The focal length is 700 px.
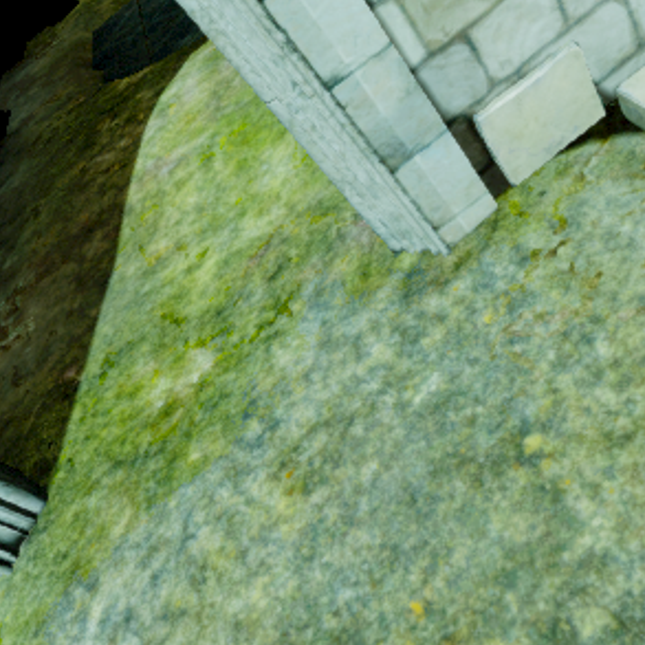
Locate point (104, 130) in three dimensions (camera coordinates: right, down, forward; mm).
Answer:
(-2213, -2006, 7515)

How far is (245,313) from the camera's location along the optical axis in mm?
4268

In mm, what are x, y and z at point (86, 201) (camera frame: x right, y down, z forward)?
(-2084, -1116, 6621)

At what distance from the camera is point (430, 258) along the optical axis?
351cm

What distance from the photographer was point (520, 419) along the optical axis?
8.75ft

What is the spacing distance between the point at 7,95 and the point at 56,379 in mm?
7791

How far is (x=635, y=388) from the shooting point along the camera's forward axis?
2428mm

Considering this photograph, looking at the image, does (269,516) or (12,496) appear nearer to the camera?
(269,516)

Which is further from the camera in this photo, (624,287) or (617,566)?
(624,287)

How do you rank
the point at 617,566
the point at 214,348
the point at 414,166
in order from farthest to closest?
the point at 214,348
the point at 414,166
the point at 617,566

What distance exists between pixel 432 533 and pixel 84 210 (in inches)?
195

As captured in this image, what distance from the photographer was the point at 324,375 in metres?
3.53

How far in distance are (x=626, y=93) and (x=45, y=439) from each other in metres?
3.83

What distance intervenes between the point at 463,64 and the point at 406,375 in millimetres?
1400

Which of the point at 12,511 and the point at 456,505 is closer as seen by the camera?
the point at 456,505

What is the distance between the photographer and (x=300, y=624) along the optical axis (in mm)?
2756

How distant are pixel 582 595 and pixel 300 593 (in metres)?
1.12

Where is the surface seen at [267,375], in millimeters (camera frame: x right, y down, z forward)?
(-268, 266, 3795)

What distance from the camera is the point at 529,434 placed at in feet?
8.55

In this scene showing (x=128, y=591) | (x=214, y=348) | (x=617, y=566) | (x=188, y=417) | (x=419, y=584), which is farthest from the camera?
(x=214, y=348)

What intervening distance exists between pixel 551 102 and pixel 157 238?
3290 mm

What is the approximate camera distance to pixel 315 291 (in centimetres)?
398

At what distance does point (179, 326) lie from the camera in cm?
461
